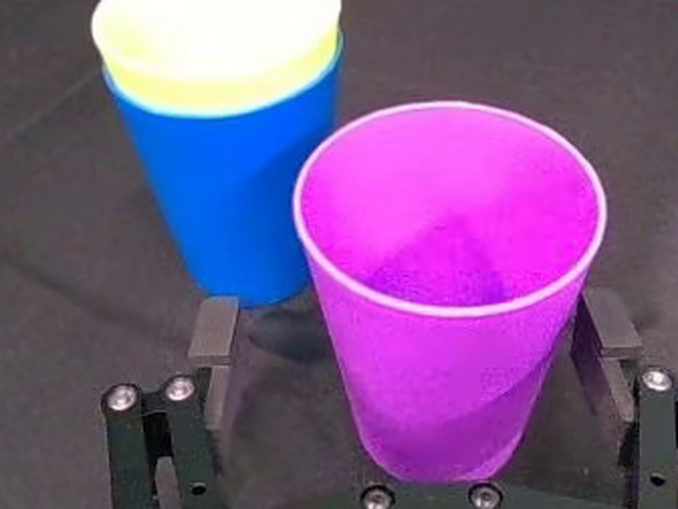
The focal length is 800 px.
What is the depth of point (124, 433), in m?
0.152
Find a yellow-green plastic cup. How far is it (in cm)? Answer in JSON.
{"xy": [222, 31], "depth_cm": 22.0}
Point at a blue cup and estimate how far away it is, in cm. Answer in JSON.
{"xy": [222, 170], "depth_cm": 20.3}
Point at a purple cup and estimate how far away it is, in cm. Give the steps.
Pixel: (453, 217)
Edge pixels: (417, 104), (519, 440)
Span in pixels = √((519 − 417)² + (440 − 104)²) = 351 px
True span ≈ 8.4 cm
Depth = focal length × true span / span in pixels = 800 × 8.4 / 351 = 19.1 cm
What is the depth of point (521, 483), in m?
0.200
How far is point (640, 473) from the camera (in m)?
0.143
